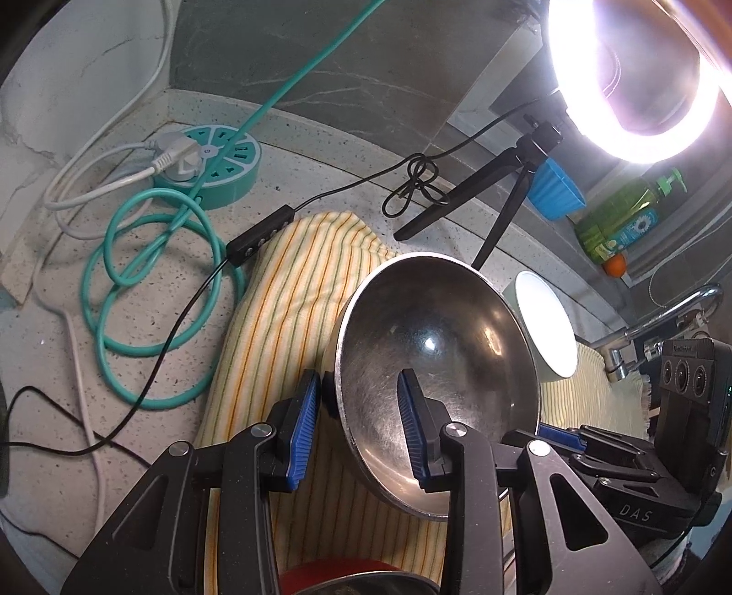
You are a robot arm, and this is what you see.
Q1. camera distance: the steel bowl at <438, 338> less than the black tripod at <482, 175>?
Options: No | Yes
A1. Yes

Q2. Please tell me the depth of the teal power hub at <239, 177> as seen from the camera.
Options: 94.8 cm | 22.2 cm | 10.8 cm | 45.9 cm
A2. 22.2 cm

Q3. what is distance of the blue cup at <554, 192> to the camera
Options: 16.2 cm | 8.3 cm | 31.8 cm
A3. 31.8 cm

